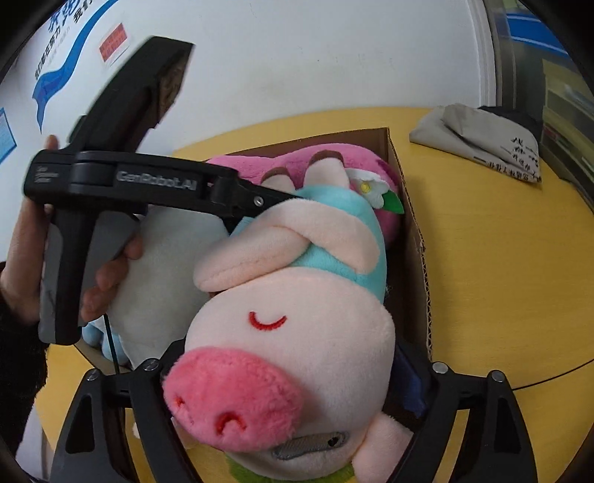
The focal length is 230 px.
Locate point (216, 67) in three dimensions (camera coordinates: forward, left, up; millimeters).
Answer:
(569, 279, 664)

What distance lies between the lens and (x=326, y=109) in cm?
64.9

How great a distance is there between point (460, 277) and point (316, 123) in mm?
558

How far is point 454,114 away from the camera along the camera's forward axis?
31.5cm

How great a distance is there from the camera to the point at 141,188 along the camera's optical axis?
6.9cm

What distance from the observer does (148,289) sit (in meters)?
0.127

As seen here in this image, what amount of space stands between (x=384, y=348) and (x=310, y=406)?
1.34 inches

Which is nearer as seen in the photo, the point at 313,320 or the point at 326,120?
the point at 313,320

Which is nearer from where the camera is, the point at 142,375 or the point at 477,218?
the point at 142,375

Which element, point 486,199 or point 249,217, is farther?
point 486,199

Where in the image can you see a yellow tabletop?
[501,290]

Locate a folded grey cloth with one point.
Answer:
(479, 137)

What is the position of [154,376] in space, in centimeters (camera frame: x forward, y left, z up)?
(6.8, 5.5, -4.7)

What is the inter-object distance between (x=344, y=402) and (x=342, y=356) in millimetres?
17

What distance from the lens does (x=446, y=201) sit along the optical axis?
0.256m

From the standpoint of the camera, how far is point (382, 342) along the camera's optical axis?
0.249 feet

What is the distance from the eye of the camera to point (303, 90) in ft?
2.005

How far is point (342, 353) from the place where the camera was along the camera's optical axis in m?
0.069

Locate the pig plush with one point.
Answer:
[297, 334]

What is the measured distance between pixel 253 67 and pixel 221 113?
0.751 feet
